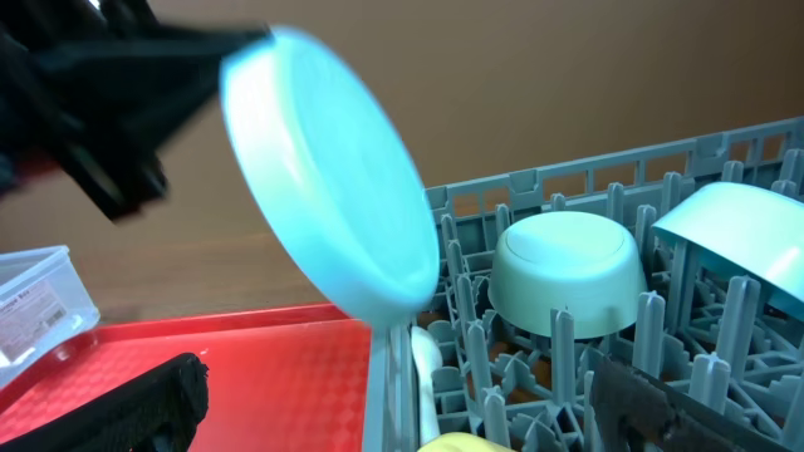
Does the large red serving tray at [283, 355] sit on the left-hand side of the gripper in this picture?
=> Yes.
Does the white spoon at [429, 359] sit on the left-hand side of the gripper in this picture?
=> No.
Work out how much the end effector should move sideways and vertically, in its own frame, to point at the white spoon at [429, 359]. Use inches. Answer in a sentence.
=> It's 0.9 inches to the right and 5.7 inches down in the gripper's frame.
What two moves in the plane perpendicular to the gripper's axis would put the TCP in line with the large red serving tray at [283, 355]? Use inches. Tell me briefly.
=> It's 4.4 inches to the left and 8.2 inches down.
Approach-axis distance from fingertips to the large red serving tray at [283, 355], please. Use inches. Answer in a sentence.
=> Along where the gripper points, the separation between its tips and the large red serving tray at [283, 355] is 9.1 inches.
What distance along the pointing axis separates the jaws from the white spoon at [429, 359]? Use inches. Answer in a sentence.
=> The forward offset of the white spoon at [429, 359] from the gripper's fingertips along the approach axis is 6.3 inches.
